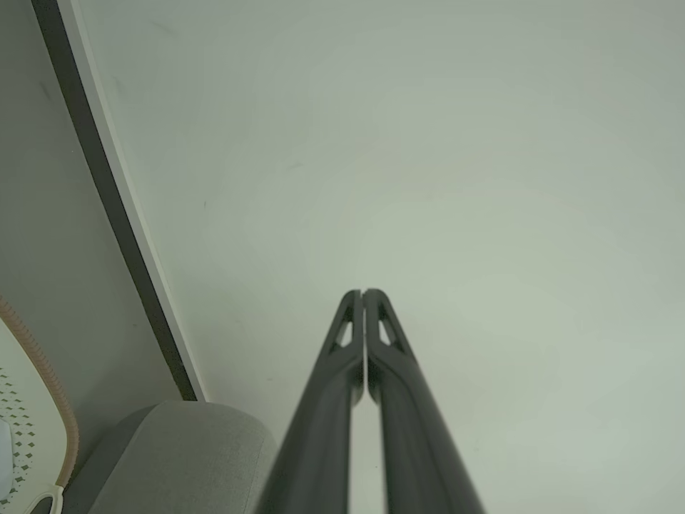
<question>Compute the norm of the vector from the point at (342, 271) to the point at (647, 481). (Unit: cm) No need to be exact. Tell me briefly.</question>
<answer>132 cm</answer>
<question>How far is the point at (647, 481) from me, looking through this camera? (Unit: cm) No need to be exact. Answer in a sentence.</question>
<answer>It's about 106 cm away.</answer>
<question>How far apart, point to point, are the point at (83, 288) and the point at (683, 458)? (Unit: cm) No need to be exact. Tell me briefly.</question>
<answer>Close to 171 cm.</answer>
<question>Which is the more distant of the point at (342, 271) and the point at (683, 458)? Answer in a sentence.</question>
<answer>The point at (683, 458) is the farther one.</answer>
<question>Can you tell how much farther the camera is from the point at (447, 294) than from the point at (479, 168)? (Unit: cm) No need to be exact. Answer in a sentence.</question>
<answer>That's about 13 cm.</answer>
